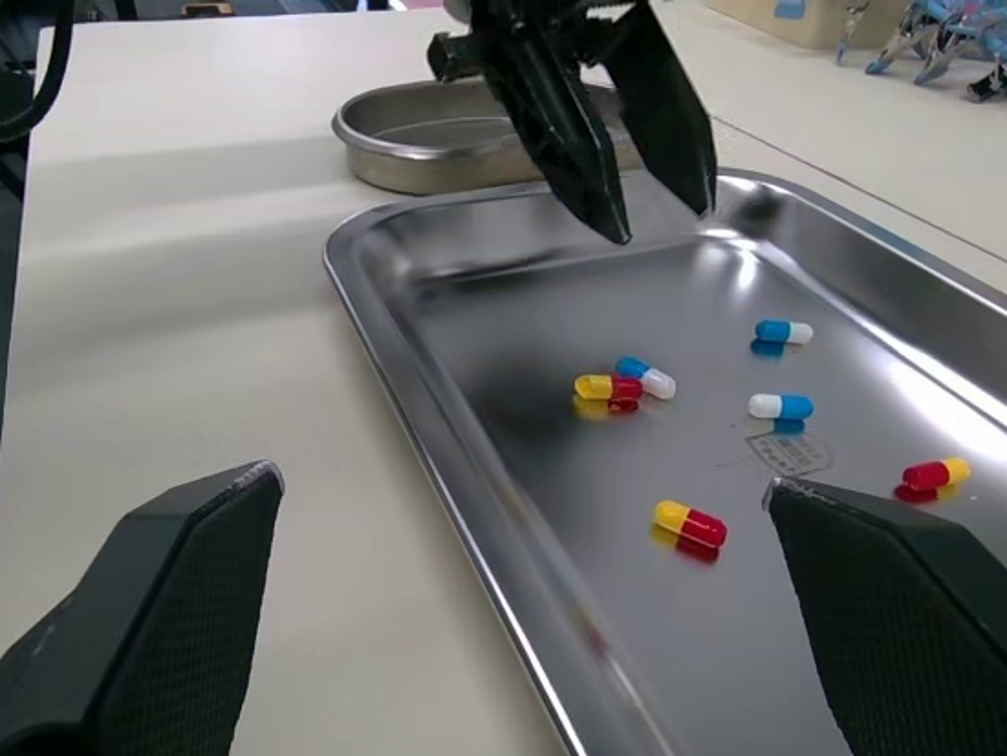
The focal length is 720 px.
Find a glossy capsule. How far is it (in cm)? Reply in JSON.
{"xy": [682, 520], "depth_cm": 18.3}
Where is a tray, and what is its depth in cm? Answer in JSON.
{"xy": [665, 654], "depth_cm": 15.7}
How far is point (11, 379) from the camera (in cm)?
22.8
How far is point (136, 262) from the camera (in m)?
0.286
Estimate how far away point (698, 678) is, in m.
0.152
